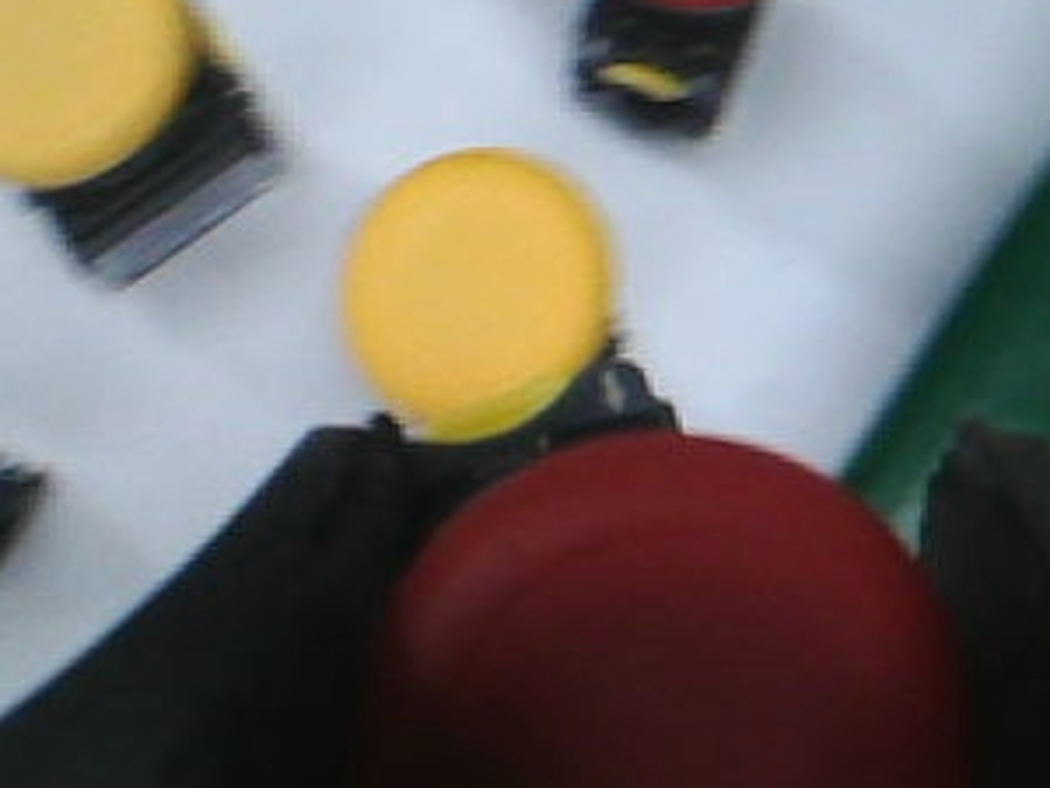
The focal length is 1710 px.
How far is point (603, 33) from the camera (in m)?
0.280
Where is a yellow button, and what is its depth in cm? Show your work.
Position in the image: (474, 285)
Edge pixels: (377, 387), (575, 189)
Apparent span = sqrt((575 - 377)**2 + (387 - 189)**2) = 280 px
True span ~ 3.8 cm
Distance from the camera = focal length * true span / apparent span = 1710 * 3.8 / 280 = 23.2 cm
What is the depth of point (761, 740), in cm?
10.1
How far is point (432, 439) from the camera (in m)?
0.245
